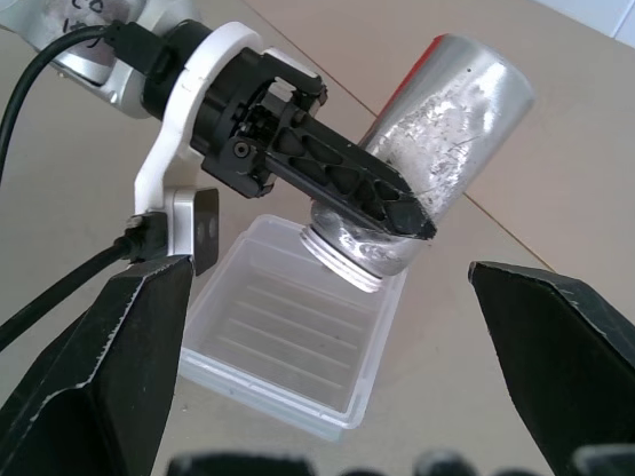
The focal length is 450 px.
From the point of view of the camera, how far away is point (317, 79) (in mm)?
189

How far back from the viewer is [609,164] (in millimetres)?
426

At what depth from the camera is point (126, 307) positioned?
0.068 meters

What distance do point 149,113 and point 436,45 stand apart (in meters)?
0.128

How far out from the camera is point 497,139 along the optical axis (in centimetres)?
18.4

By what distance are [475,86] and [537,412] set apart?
134mm

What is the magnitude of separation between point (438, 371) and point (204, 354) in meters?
0.136

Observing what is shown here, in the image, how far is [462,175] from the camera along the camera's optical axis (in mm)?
187

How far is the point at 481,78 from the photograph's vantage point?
17.8cm

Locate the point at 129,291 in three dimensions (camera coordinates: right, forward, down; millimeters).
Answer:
(-30, 72, 9)

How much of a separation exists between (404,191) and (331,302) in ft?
0.434

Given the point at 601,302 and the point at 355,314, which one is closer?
the point at 601,302

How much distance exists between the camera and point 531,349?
0.083 metres

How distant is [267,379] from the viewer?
0.825 feet

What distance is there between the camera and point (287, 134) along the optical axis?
0.567 feet

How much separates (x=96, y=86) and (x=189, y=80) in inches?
2.05

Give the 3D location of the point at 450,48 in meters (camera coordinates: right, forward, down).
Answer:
(0.054, 0.183, -0.077)

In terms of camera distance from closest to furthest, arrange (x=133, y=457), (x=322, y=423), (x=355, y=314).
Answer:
1. (x=133, y=457)
2. (x=322, y=423)
3. (x=355, y=314)

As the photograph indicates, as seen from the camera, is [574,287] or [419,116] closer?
[574,287]

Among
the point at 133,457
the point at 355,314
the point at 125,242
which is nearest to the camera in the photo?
the point at 133,457

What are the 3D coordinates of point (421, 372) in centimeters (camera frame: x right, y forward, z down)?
(6.1, 26.8, 7.8)

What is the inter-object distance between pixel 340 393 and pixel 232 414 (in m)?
0.059
